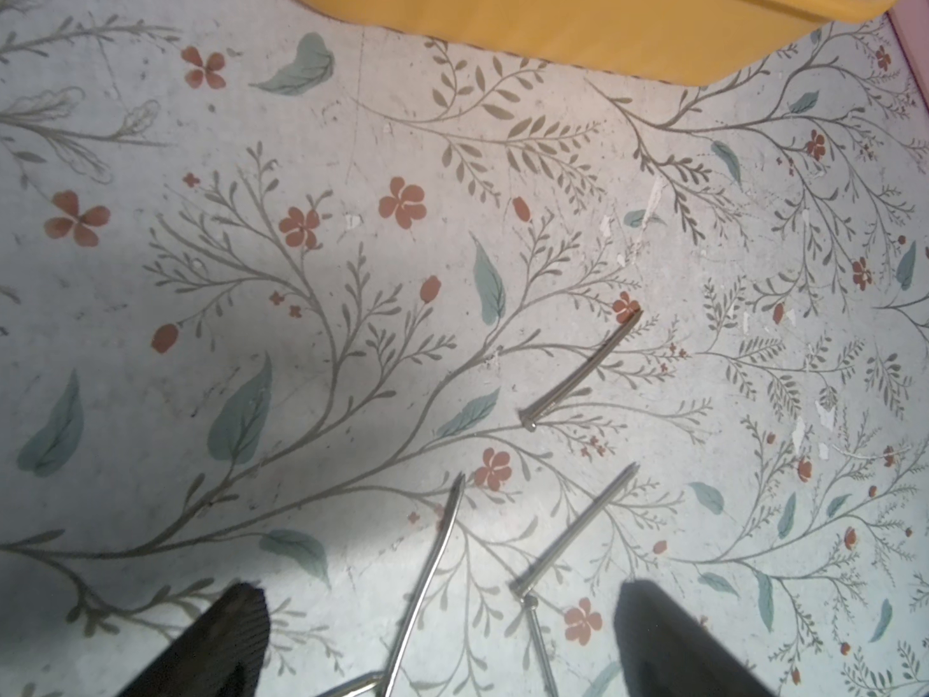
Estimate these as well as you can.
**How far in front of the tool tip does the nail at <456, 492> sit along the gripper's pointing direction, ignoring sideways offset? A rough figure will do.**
About 5 cm

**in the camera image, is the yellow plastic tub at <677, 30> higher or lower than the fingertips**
Higher

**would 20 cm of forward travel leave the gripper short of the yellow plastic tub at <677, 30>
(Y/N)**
N

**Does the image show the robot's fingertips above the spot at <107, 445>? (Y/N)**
N

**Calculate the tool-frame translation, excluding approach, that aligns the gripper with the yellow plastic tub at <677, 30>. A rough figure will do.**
8 cm to the right and 12 cm up

